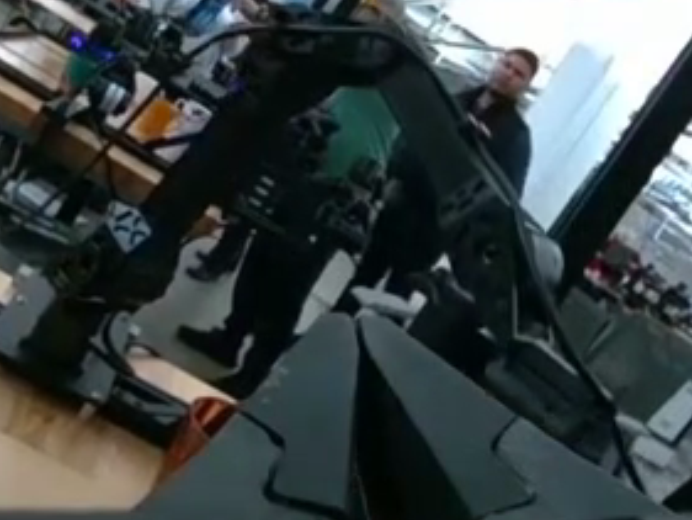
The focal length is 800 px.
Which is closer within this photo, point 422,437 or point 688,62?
point 422,437

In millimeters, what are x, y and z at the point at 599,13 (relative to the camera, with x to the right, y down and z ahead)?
(1522, -1488, 4829)

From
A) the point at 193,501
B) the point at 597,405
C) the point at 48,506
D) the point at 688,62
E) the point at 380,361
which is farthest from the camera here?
the point at 688,62

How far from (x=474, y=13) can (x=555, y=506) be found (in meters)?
5.184

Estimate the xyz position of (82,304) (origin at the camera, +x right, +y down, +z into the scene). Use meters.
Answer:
(-0.245, 0.041, 0.730)

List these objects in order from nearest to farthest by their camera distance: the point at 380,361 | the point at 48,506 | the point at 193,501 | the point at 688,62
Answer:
the point at 193,501 → the point at 380,361 → the point at 48,506 → the point at 688,62

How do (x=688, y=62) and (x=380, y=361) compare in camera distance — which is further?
(x=688, y=62)

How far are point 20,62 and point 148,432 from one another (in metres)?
1.482

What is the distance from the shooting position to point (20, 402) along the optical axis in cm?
68.6

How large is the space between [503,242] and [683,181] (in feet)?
15.385

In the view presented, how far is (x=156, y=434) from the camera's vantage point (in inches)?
29.88

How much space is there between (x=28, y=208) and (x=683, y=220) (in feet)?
12.410

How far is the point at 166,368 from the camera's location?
857 mm

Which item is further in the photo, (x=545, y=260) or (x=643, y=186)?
(x=643, y=186)

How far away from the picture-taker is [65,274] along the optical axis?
28.55 inches

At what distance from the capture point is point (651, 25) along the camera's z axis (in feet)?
15.257

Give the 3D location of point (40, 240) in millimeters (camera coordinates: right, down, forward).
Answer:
(-1057, -68, 2690)

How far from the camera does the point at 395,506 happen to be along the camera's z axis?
0.084m

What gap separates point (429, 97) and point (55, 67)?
5.743 ft

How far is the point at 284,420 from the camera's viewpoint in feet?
0.242

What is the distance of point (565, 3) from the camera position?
15.995 ft

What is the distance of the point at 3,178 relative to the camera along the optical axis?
270.0 centimetres

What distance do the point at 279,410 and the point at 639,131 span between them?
72.4cm
